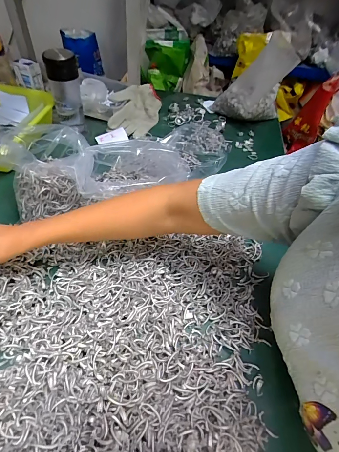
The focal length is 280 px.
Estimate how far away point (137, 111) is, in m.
0.731
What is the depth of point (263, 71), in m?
0.696
